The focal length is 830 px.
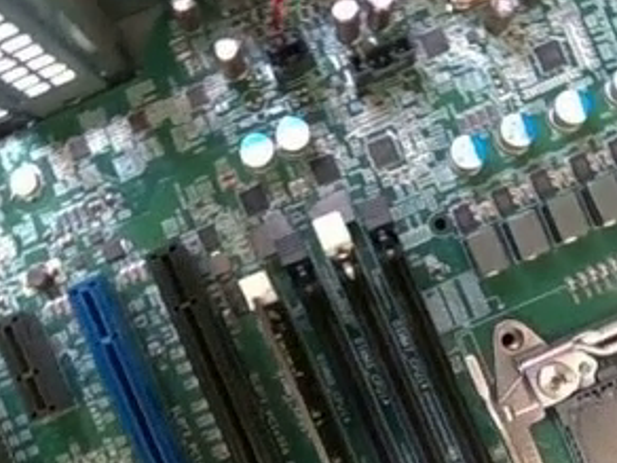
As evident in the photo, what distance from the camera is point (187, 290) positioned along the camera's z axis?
0.19 meters

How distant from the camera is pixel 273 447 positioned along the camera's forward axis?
19.7 cm

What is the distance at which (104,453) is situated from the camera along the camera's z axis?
0.20 m

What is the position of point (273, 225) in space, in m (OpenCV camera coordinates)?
(-0.008, -0.001, 0.198)

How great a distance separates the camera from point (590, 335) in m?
0.19

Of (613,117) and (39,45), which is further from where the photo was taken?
(613,117)

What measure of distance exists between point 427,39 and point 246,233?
0.06 m

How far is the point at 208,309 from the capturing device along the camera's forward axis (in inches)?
7.71

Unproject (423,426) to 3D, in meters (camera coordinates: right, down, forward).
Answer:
(0.027, 0.046, 0.191)

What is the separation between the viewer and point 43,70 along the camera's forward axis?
18.7 cm

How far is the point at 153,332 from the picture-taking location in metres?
0.20

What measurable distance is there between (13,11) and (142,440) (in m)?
0.09

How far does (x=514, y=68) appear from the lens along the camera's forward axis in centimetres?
20.4

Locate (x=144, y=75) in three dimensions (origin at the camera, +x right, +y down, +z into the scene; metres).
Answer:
(-0.040, -0.037, 0.211)

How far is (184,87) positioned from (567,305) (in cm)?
10.6

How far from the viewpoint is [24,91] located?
0.636 ft

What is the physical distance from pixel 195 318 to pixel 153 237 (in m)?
0.03

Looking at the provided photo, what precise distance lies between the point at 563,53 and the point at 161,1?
98 millimetres

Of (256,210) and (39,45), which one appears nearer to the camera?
(39,45)

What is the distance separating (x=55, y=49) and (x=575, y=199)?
11.8cm
